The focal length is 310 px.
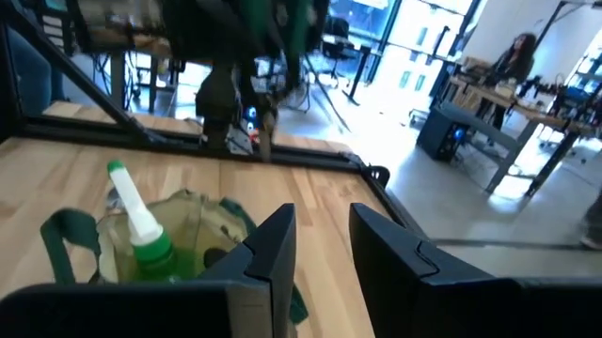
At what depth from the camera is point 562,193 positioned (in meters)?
3.407

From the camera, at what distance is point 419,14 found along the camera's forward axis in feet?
14.059

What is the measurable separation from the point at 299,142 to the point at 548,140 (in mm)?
3815

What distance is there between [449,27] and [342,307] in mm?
4827

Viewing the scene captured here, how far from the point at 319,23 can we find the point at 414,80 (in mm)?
4891

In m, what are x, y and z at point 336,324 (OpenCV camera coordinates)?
(0.048, 0.203, 0.395)

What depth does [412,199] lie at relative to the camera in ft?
8.142

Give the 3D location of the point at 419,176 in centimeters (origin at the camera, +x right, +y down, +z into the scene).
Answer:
(112.6, 8.9, 288.4)

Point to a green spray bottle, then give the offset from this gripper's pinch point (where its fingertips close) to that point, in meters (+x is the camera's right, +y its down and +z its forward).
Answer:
[141,234], offset (-0.137, 0.035, 0.135)

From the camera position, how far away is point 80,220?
0.239 m

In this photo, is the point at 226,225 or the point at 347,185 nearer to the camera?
the point at 226,225

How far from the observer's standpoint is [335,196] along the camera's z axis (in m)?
0.657

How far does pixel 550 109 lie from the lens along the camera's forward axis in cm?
285.0

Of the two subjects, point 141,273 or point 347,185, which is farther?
point 347,185

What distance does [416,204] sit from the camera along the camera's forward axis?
243.9 cm

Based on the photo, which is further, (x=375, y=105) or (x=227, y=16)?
(x=375, y=105)

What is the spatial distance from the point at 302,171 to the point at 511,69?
3.417 metres

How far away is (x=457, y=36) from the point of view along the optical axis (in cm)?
407.8
